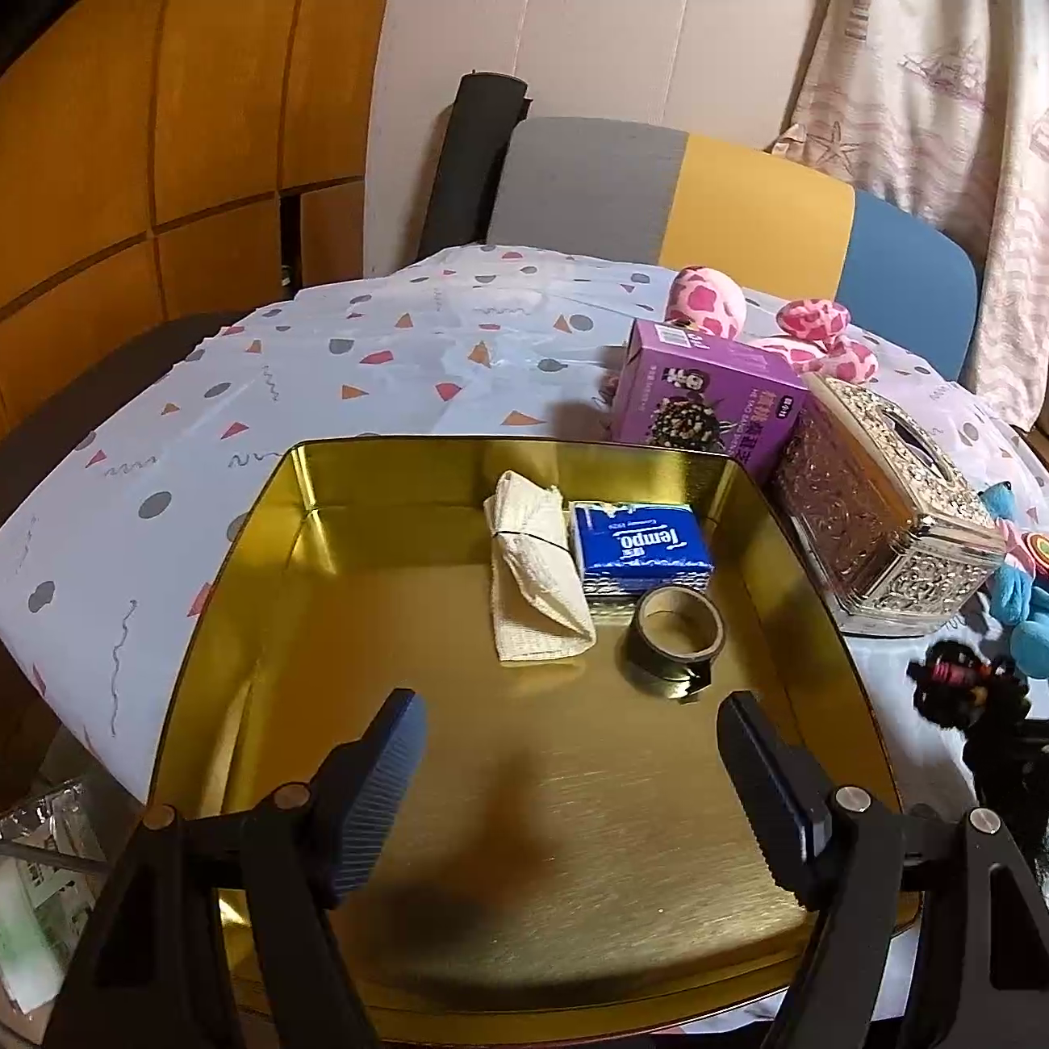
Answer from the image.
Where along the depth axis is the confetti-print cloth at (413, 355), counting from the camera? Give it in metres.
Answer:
0.445 metres
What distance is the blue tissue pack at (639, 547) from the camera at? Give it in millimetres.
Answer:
260 millimetres
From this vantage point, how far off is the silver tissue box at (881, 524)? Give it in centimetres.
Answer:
23.2 centimetres
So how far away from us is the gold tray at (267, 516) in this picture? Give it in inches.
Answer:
8.9 inches
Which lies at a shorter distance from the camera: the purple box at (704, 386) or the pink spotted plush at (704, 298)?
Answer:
the purple box
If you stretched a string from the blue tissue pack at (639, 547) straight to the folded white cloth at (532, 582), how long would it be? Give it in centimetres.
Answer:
6.9 centimetres
